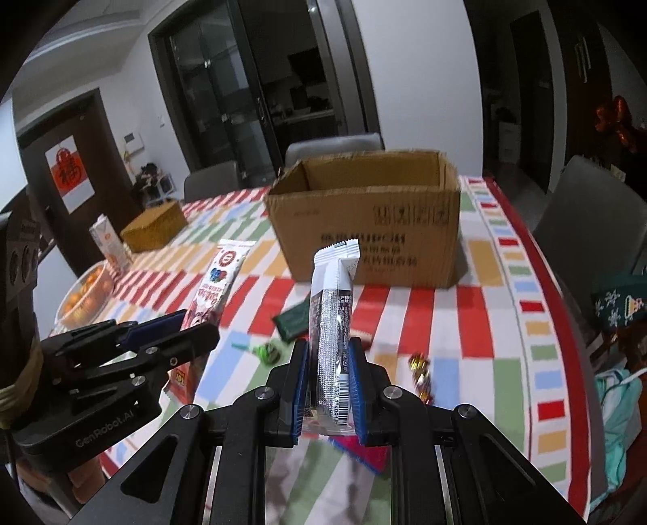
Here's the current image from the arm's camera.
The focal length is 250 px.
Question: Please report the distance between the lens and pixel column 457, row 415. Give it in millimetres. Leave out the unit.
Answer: 62

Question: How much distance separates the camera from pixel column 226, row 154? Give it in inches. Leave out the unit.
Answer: 66.9

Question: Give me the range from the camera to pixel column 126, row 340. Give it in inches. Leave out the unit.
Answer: 4.5

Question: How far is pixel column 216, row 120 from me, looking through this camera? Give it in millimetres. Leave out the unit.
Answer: 1487

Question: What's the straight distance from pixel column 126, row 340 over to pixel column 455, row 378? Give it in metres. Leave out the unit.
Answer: 0.288

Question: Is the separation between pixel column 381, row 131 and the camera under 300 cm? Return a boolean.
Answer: True

